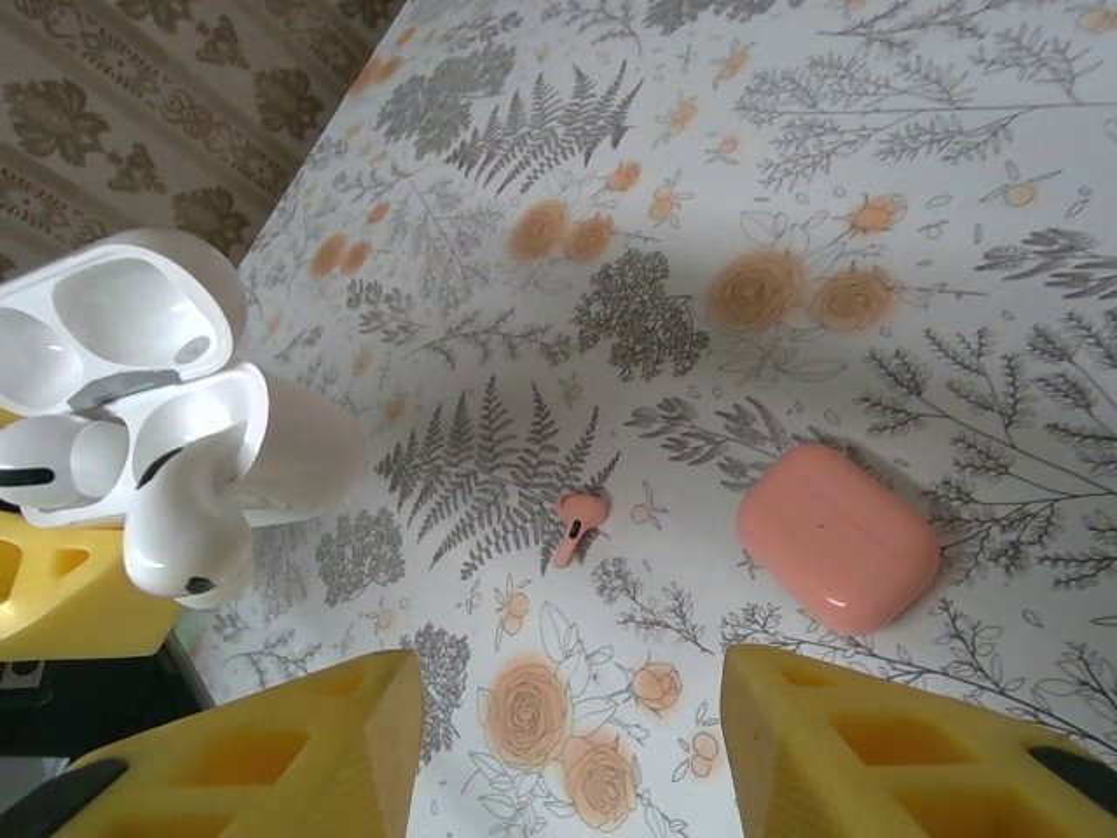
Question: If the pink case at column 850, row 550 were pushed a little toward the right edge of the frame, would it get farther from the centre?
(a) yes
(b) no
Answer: (a)

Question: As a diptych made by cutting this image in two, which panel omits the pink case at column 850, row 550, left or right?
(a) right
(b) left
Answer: (b)

